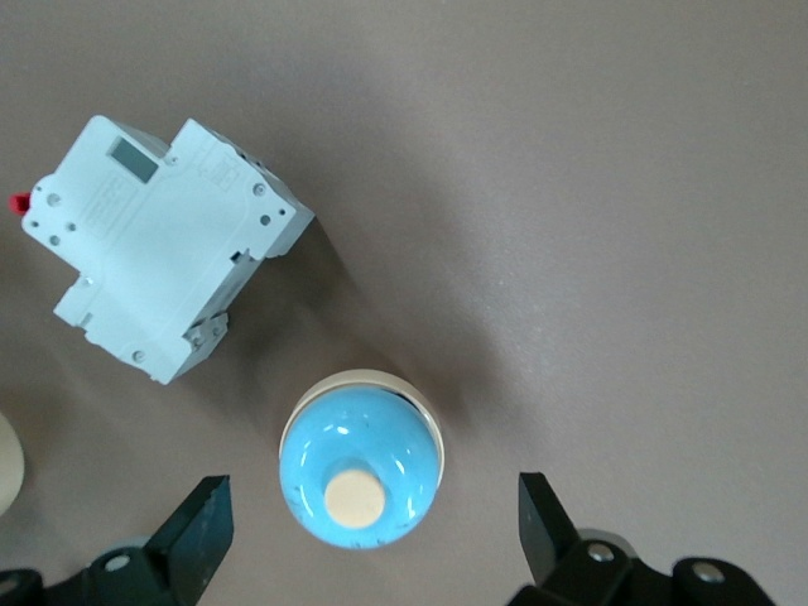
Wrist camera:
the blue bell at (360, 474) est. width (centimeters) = 5.9
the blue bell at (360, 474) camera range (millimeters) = 159
